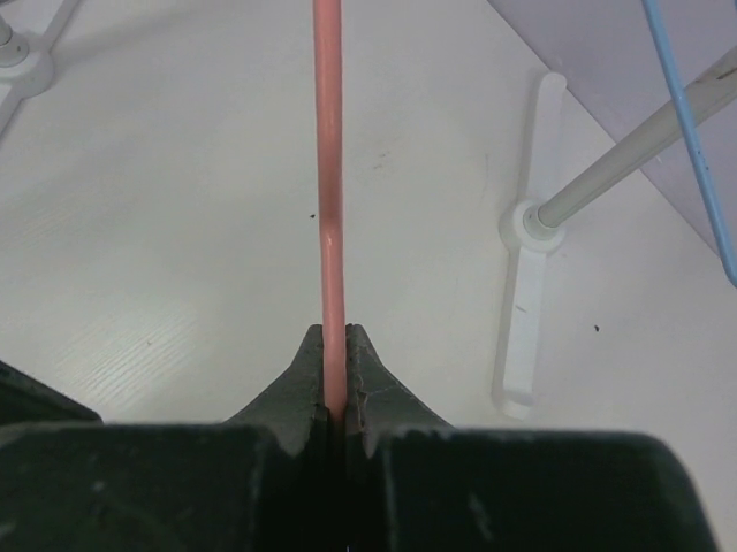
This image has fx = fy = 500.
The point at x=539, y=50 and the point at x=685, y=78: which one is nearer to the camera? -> The point at x=685, y=78
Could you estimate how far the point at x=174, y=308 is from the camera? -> ~41.3cm
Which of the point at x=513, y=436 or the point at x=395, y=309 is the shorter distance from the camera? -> The point at x=513, y=436
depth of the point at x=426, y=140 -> ~51.8cm
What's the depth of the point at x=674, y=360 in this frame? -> ~51.9cm
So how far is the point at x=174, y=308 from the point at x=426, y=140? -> ~29.9cm
